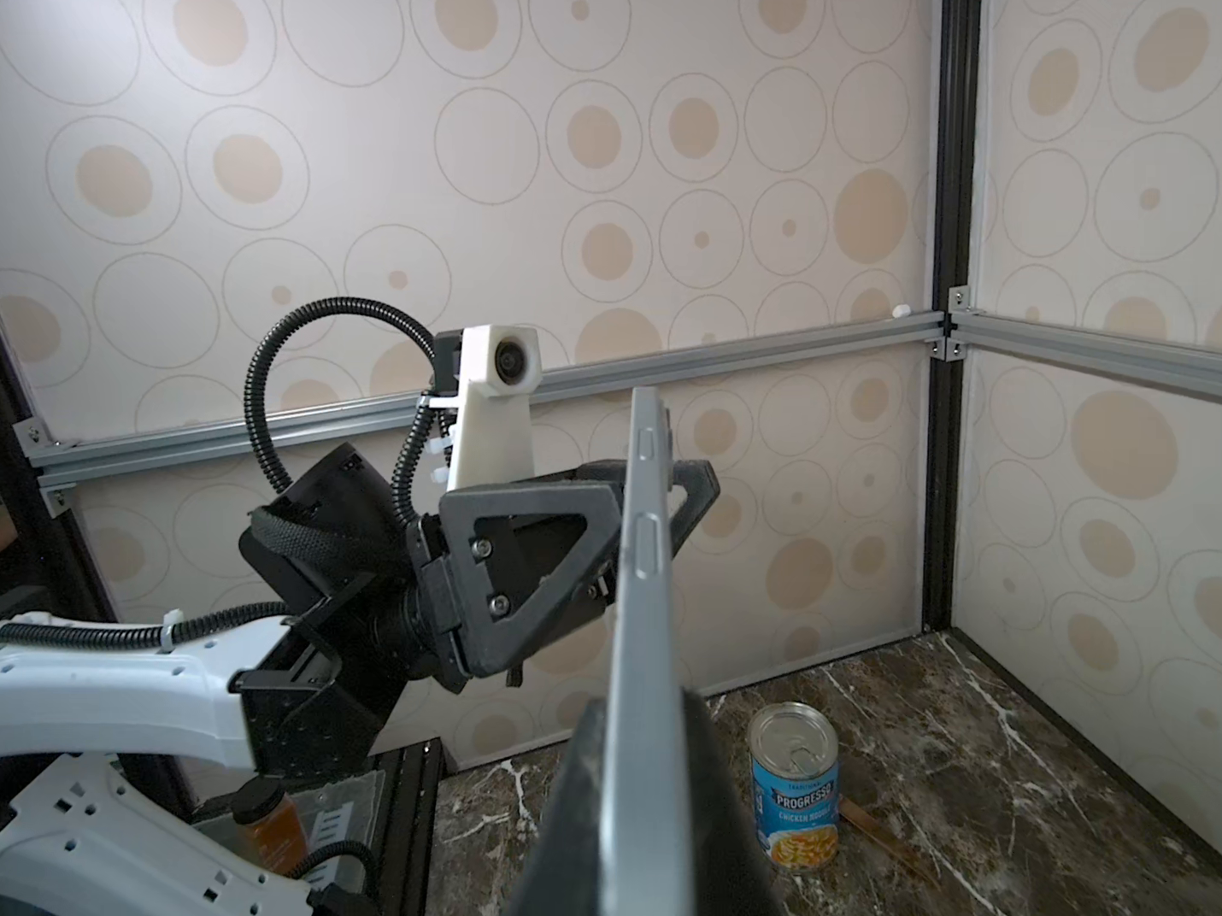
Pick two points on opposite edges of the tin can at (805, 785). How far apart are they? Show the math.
Real size ≈ 7.7 cm
Edges: (753, 787), (838, 784)
Size in pixels = √((838 − 753)² + (787 − 784)²) = 85 px
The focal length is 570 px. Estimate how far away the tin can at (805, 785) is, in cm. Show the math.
Distance = focal length × real size ÷ size in pixels = 570 × 7.7 ÷ 85 = 51.6 cm
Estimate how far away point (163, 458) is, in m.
0.57
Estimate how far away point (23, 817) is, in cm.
29.3
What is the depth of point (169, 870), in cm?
33.3
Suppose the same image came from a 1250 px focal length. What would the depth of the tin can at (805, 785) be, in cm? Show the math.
Distance = focal length × real size ÷ size in pixels = 1250 × 7.7 ÷ 85 = 113.2 cm
